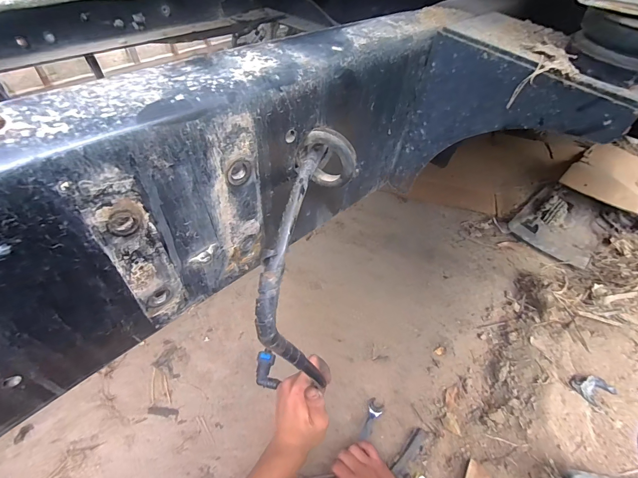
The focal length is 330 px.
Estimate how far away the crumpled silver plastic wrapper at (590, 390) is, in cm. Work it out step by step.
Endpoints: (569, 380), (616, 393)
Physical size ≈ 10.1 cm
Size in pixels = √((616 - 569)² + (393 - 380)²) = 49 px
Depth = focal length × physical size / size in pixels = 330 × 10.1 / 49 = 68.0 cm
